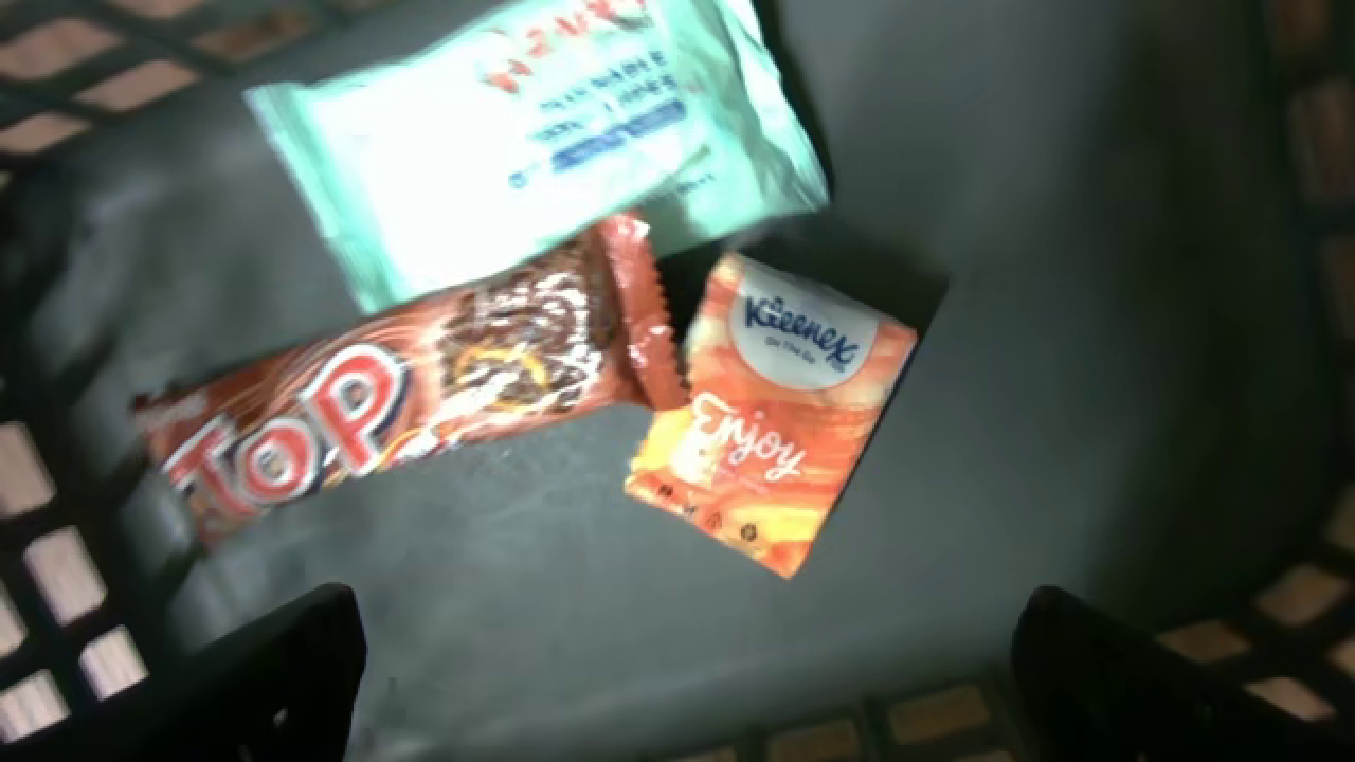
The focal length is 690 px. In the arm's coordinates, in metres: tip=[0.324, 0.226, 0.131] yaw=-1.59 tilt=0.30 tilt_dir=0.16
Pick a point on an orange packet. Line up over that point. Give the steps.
Orange packet: pixel (797, 356)
Going straight down, the gripper lands at: (697, 461)
Error right in the image ~ 0.024 m
Error up in the image ~ 0.027 m
Image right, in the arm's axes = (cos(yaw), sin(yaw)) = (cos(-1.59), sin(-1.59)) = (-0.019, -1.000)
Image up, in the arm's axes = (-sin(yaw), cos(yaw)) = (1.000, -0.019)
Move = error right * image right + error up * image up = 0.024 * (-0.019, -1.000) + 0.027 * (1.000, -0.019) = (0.027, -0.025) m
New position = tip + move = (0.324, 0.226) + (0.027, -0.025) = (0.351, 0.201) m
Length of the move = sqrt(0.027**2 + (-0.025)**2) = 0.037 m
Lined up before the move (within 0.02 m)? 0.037 >= 0.02, so no
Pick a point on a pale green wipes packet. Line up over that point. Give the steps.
Pale green wipes packet: pixel (585, 109)
Going straight down, the gripper lands at: (697, 461)
Error right in the image ~ -0.029 m
Error up in the image ~ 0.088 m
Image right, in the arm's axes = (cos(yaw), sin(yaw)) = (cos(-1.59), sin(-1.59)) = (-0.019, -1.000)
Image up, in the arm's axes = (-sin(yaw), cos(yaw)) = (1.000, -0.019)
Move = error right * image right + error up * image up = -0.029 * (-0.019, -1.000) + 0.088 * (1.000, -0.019) = (0.089, 0.027) m
New position = tip + move = (0.324, 0.226) + (0.089, 0.027) = (0.413, 0.253) m
Length of the move = sqrt(0.089**2 + 0.027**2) = 0.093 m
Lined up before the move (within 0.02 m)? 0.093 >= 0.02, so no
